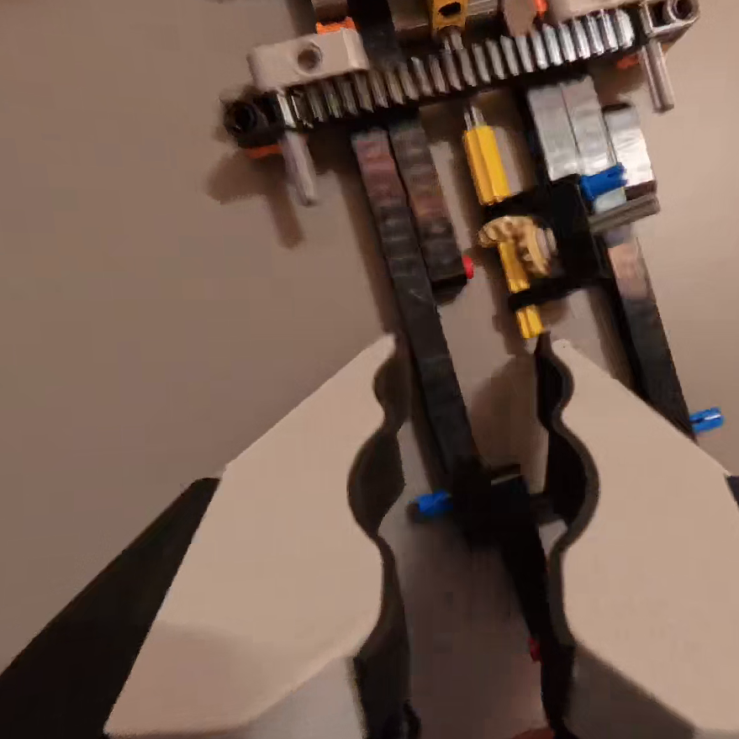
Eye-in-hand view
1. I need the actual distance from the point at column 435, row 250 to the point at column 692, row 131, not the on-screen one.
7.1 cm
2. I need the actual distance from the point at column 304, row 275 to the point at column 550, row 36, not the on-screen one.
7.4 cm
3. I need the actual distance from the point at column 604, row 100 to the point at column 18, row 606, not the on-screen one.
17.4 cm
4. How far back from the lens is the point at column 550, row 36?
14.3 cm
